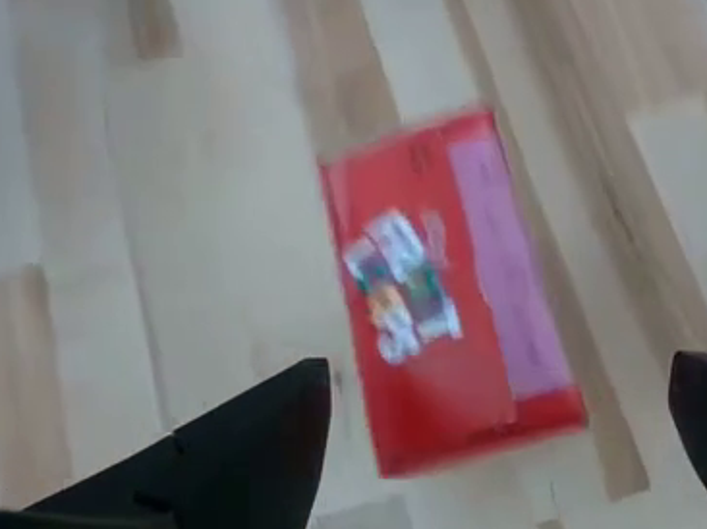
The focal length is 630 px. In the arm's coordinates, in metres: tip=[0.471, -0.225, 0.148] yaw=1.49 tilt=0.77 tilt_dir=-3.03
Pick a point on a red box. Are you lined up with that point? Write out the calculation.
Red box: at (470, 392)
Spot straight below the gripper: (508, 407)
Gap right in the image ≈ -0.007 m
Gap up in the image ≈ 0.003 m
Image right, in the arm's axes = (cos(yaw), sin(yaw)) = (cos(1.49), sin(1.49)) = (0.081, 0.997)
Image up, in the arm's axes = (-sin(yaw), cos(yaw)) = (-0.997, 0.081)
Move = gap right * image right + gap up * image up = -0.007 * (0.081, 0.997) + 0.003 * (-0.997, 0.081) = (-0.004, -0.007) m
Goal = tip + move = (0.471, -0.225) + (-0.004, -0.007) = (0.467, -0.232) m
Distance to move = sqrt((-0.004)^2 + (-0.007)^2) = 0.008 m
Lined up (within 0.02 m)? 0.008 < 0.02, so yes
